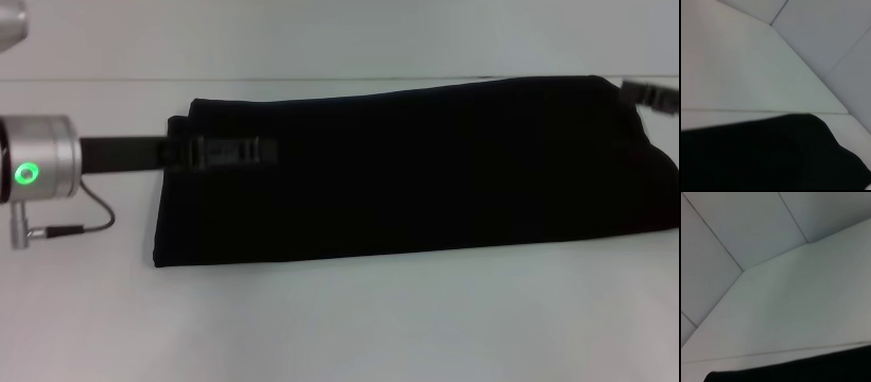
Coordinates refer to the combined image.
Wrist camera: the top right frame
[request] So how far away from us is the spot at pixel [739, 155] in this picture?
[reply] approx. 372 mm
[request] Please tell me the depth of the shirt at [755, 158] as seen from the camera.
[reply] approx. 389 mm
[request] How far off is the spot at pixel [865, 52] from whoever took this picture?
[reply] approx. 922 mm
